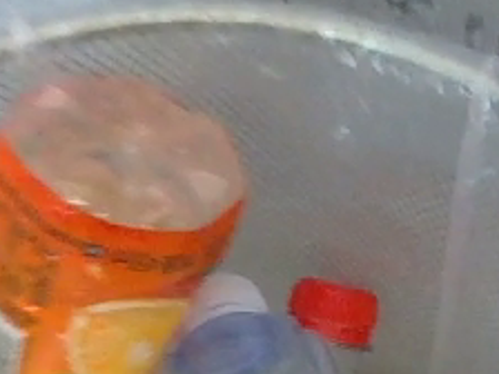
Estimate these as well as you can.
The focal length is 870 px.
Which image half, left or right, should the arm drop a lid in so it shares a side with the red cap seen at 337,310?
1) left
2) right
2) right
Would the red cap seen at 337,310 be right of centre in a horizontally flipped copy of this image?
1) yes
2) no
2) no
